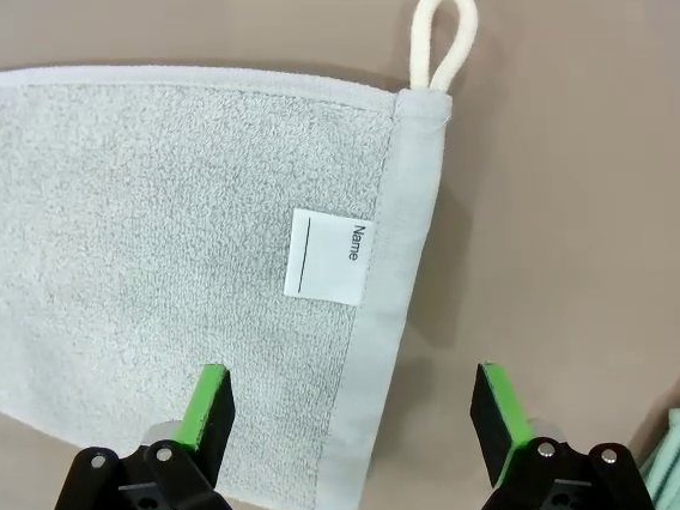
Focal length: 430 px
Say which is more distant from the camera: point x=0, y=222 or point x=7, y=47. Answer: point x=0, y=222
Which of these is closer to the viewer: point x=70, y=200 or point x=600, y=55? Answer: point x=600, y=55
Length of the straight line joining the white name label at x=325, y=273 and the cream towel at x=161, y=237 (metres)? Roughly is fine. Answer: 0.06 metres
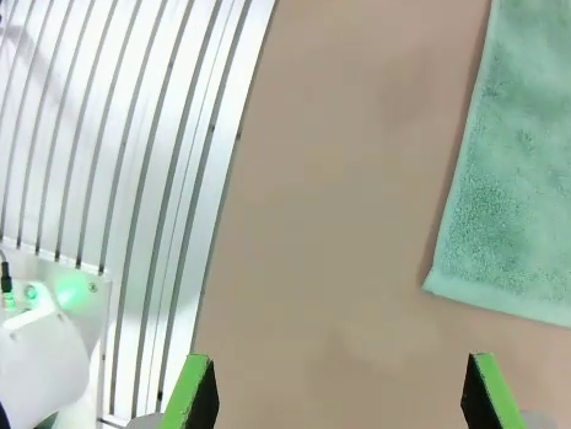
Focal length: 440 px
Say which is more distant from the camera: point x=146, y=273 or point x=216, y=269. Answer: point x=146, y=273
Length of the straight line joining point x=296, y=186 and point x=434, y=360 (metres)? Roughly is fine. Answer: 0.17 metres
